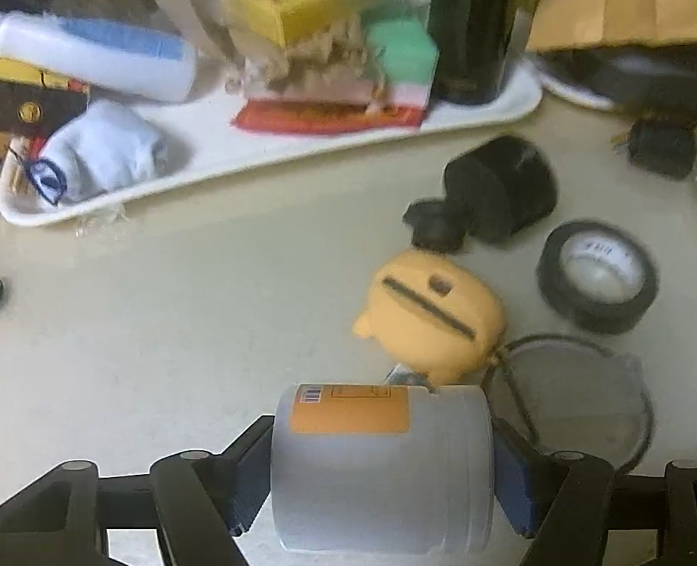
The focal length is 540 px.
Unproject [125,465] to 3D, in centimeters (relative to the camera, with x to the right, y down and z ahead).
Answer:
(-11.1, 8.8, 23.7)

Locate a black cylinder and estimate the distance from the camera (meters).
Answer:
(500, 189), 0.274 meters

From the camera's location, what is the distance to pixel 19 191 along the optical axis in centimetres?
33.9

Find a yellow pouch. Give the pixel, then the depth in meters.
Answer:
(435, 305), 0.244 meters

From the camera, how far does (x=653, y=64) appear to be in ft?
1.099

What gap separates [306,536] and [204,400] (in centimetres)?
14.5

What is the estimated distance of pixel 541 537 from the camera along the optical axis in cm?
7.2

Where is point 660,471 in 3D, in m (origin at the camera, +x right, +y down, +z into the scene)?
(0.156, 0.094, 0.225)

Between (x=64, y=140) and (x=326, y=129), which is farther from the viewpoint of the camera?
(x=326, y=129)

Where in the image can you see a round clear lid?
[576, 396]

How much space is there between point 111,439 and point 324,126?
0.814 feet

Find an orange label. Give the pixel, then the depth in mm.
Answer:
(349, 412), 140 mm

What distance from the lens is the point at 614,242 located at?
0.976ft

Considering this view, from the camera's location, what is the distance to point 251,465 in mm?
126

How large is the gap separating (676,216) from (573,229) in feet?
0.358

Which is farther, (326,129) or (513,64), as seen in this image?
(513,64)

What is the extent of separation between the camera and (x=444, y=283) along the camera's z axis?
9.70 inches

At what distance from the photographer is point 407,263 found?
0.841 ft

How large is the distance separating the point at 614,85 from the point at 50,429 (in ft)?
1.473

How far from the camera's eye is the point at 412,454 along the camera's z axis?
5.04 inches

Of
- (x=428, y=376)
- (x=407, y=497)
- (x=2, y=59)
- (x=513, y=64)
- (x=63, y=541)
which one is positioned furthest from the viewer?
(x=513, y=64)
